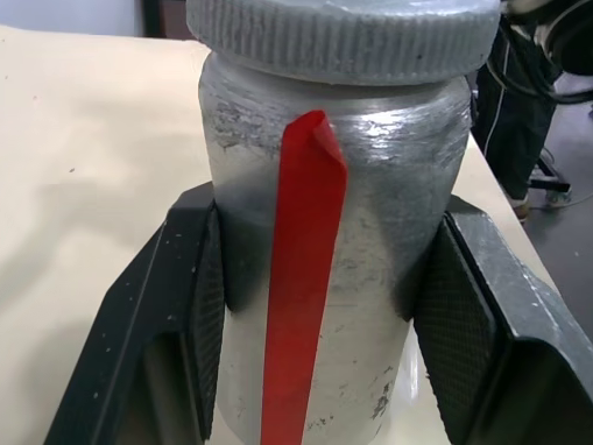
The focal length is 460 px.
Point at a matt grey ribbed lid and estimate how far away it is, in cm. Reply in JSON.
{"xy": [344, 13], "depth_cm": 5.6}
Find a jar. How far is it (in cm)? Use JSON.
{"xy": [330, 272], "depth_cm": 7.0}
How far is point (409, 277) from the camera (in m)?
0.08
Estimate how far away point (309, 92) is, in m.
0.06
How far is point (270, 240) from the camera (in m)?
0.07
